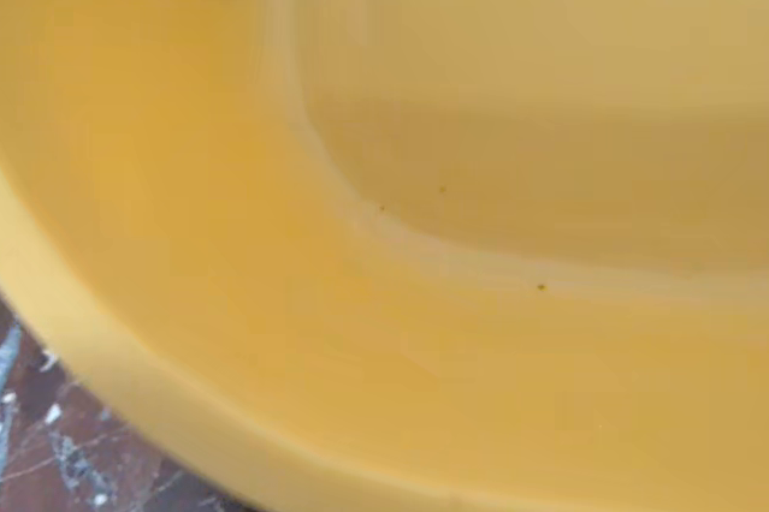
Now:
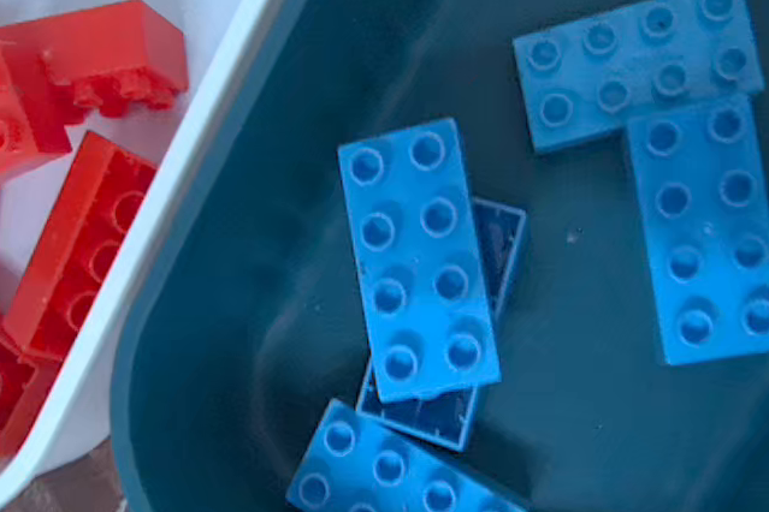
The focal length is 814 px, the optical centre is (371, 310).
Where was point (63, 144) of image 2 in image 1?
out of view
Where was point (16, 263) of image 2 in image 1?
out of view
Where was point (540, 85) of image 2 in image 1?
out of view
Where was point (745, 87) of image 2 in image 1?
out of view
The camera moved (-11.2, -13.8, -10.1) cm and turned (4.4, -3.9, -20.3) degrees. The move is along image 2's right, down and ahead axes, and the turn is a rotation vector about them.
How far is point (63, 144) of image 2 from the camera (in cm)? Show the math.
In image 1: out of view, so can't triangulate
Estimated depth: about 24.1 cm
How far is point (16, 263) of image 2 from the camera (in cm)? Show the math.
In image 1: out of view, so can't triangulate
Estimated depth: about 27.9 cm
